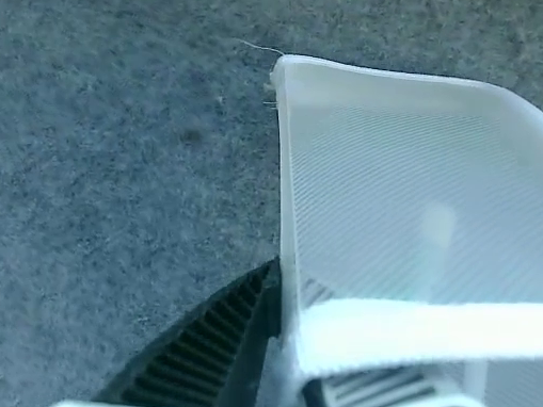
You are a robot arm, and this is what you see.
Work out how far the spot at pixel (505, 88) is from the camera's viewpoint. Use inches. Answer in JSON.
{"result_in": 11.2}
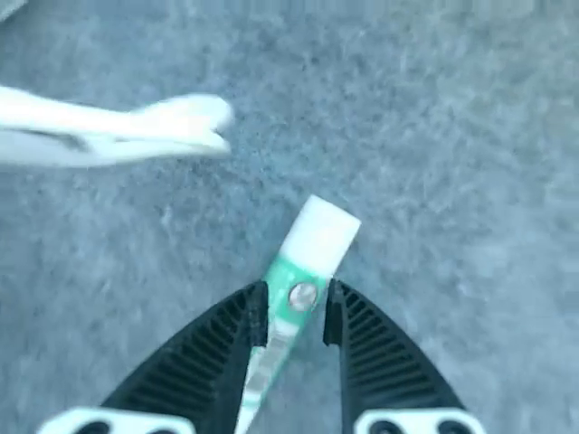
Work out how far the spot at pixel (262, 177) is from the camera's viewpoint. Use inches. Answer in JSON.
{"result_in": 6.2}
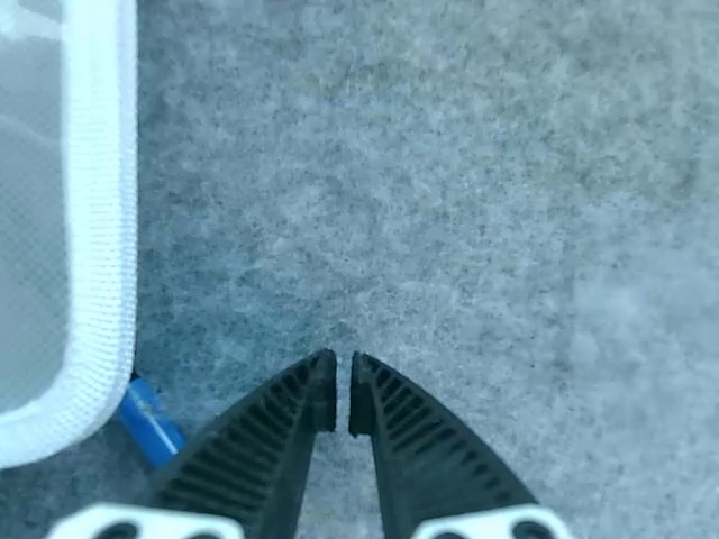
Work out how far the spot at pixel (98, 163) is from the camera's viewpoint. Use inches. Answer in JSON.
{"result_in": 4.1}
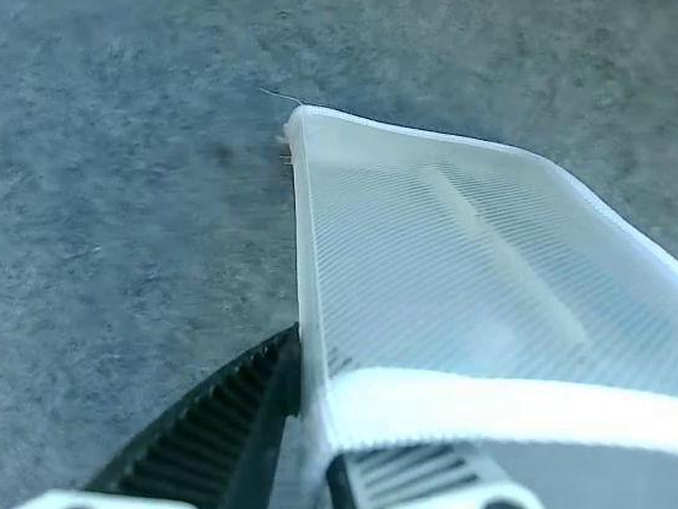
Work out how far the spot at pixel (573, 76) is from the camera's viewpoint. Use inches. Answer in JSON.
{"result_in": 12.0}
